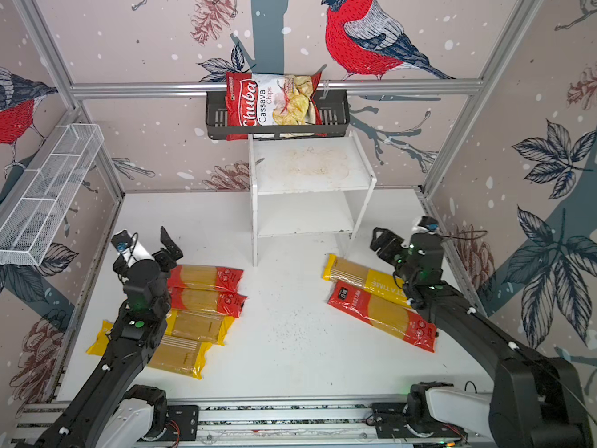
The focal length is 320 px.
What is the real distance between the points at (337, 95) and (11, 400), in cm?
112.8
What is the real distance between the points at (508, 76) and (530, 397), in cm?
86.1
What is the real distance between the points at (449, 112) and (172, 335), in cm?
108.2
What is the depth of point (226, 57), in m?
0.91
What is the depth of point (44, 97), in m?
0.88
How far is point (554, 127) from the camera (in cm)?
72.1
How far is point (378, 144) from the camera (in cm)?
114.0
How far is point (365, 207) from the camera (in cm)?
83.0
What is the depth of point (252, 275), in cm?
100.5
